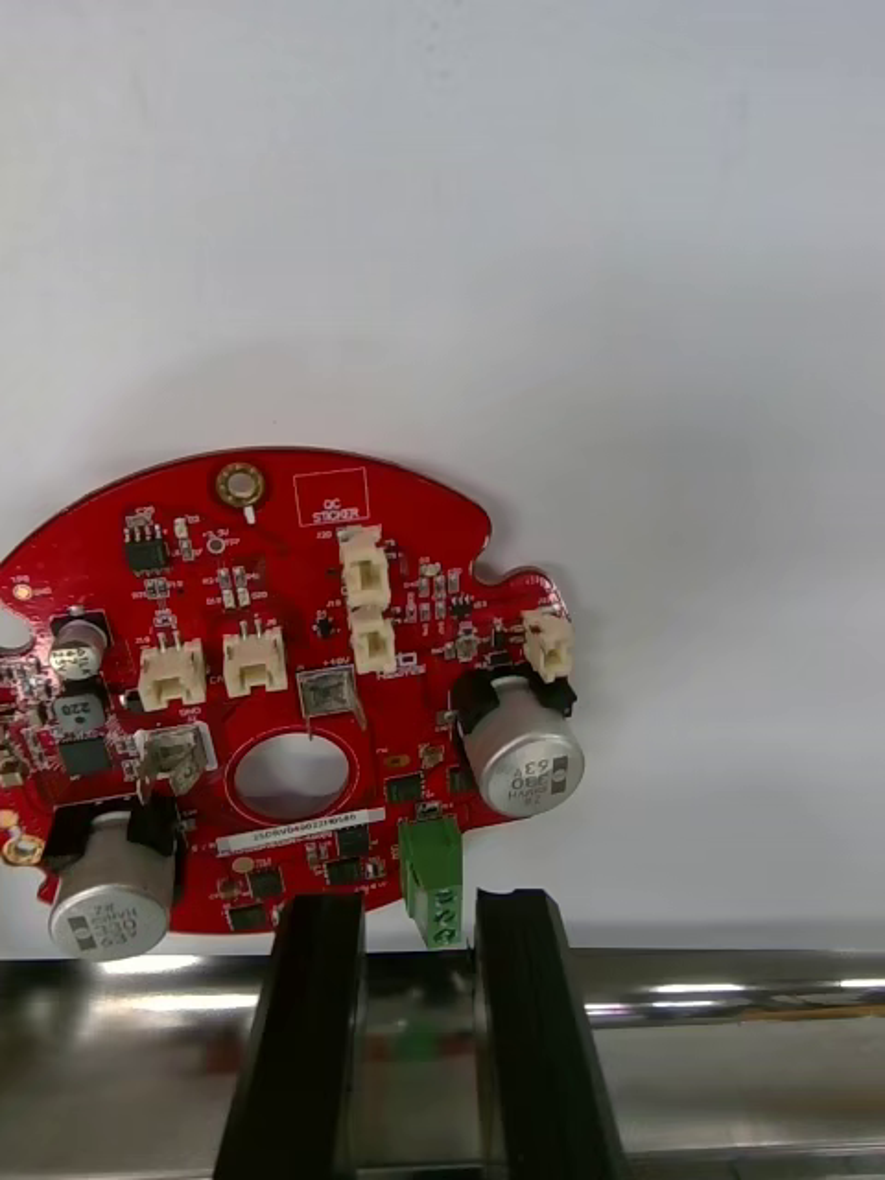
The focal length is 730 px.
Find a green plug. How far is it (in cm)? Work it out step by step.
Pixel: (430, 882)
Edges: (430, 817), (432, 948)
Size in the image = √((432 - 430)² + (948 - 817)²) = 131 px
Actual size ≈ 2.2 cm
Distance from the camera = focal length × actual size / size in the image = 730 × 2.2 / 131 = 12.3 cm
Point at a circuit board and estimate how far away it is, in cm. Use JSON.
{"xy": [297, 607], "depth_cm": 10.2}
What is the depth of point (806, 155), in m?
0.097
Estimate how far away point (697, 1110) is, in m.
0.129
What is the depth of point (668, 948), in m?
0.148
